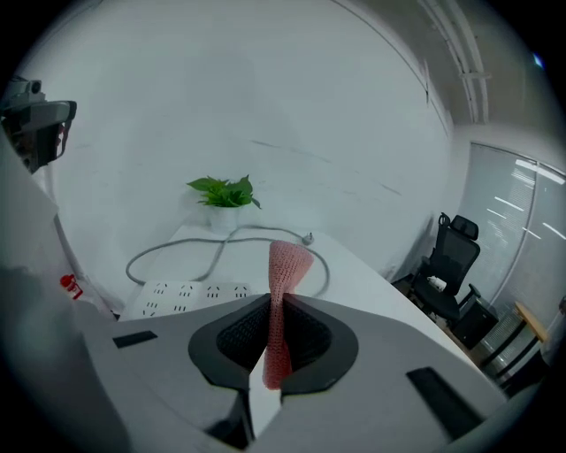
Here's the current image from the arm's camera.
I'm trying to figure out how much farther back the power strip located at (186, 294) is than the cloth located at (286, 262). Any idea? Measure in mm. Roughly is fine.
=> It's 48 mm deeper.
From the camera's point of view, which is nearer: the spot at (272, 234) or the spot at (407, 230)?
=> Going with the spot at (272, 234).
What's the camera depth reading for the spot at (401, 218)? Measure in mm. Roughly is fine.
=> Around 904 mm.
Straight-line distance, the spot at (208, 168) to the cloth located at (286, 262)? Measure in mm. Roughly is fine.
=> They're about 437 mm apart.
